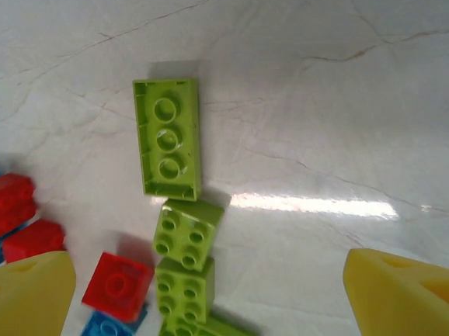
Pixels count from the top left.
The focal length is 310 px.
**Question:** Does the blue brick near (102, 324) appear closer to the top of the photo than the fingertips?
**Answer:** No.

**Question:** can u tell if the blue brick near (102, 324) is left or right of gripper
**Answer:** Left.

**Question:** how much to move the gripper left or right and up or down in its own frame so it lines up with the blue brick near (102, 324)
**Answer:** Move the gripper 7cm left and 12cm down.

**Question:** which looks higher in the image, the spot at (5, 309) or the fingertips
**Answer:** In the image, the fingertips appear higher than the spot at (5, 309).

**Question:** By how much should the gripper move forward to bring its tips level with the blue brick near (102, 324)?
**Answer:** About 6cm along the axis.

